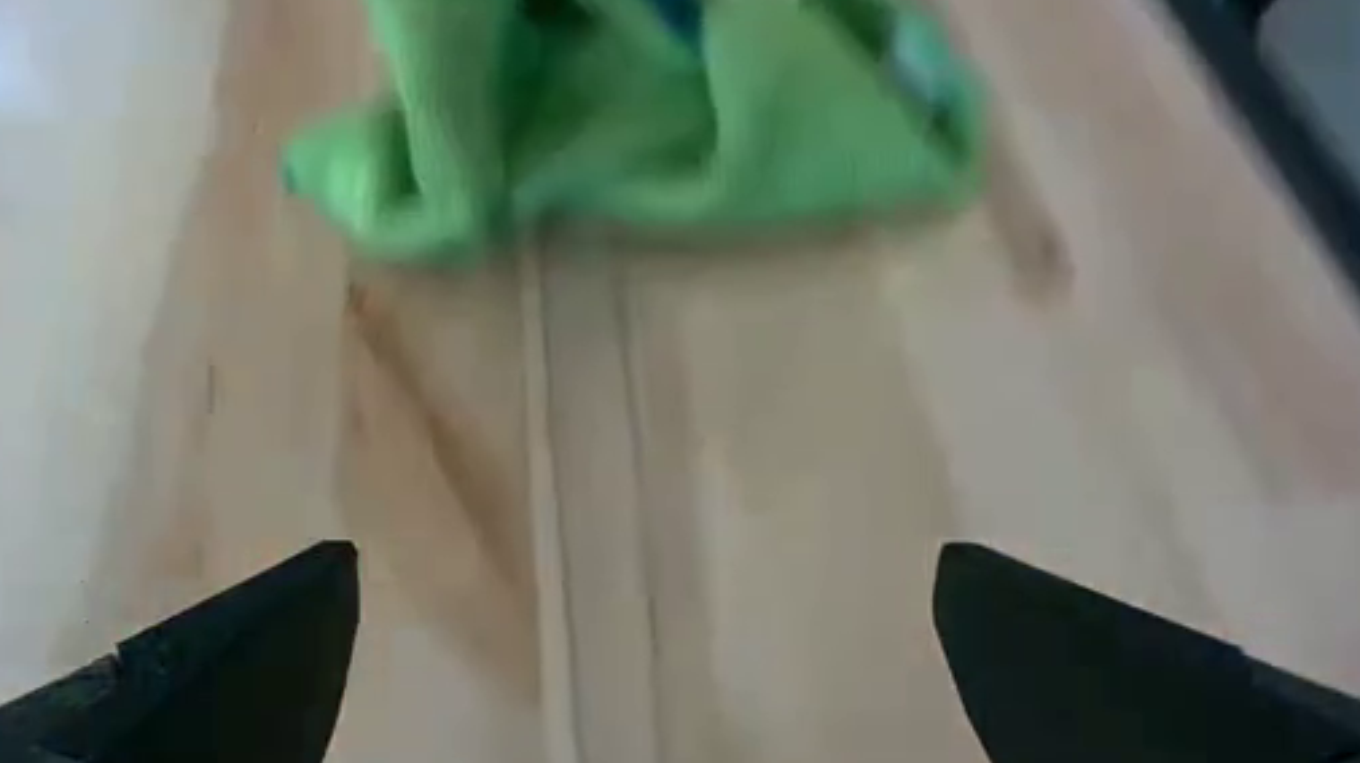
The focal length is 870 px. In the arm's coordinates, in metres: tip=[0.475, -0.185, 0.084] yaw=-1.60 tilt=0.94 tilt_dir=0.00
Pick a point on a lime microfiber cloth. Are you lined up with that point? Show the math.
Lime microfiber cloth: at (772, 108)
Going straight down, the gripper lands at: (637, 734)
Error right in the image ≈ 0.041 m
Error up in the image ≈ 0.147 m
Image right, in the arm's axes = (cos(yaw), sin(yaw)) = (cos(-1.60), sin(-1.60)) = (-0.029, -1.000)
Image up, in the arm's axes = (-sin(yaw), cos(yaw)) = (1.000, -0.029)
Move = error right × image right + error up × image up = 0.041 × (-0.029, -1.000) + 0.147 × (1.000, -0.029) = (0.146, -0.045) m
Goal = tip + move = (0.475, -0.185) + (0.146, -0.045) = (0.621, -0.230) m
Distance to move = √(0.146² + (-0.045)²) = 0.153 m
Lined up (within 0.02 m)? 0.153 ≥ 0.02, so no
